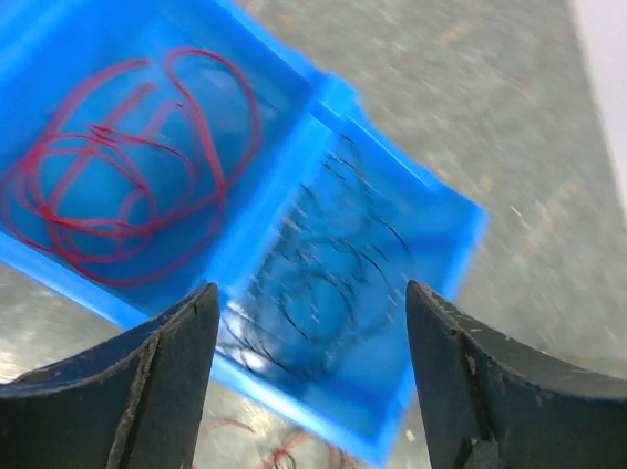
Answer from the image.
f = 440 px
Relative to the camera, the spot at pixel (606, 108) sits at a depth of sixty-three centimetres.
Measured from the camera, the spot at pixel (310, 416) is twenty-five centimetres away.
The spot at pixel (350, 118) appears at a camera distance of thirty-five centimetres.
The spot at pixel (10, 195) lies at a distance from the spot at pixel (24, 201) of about one centimetre.
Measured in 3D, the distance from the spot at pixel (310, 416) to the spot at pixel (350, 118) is twenty-three centimetres.
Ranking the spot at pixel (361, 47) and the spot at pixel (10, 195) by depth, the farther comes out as the spot at pixel (361, 47).
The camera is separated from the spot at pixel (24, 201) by twenty-nine centimetres.
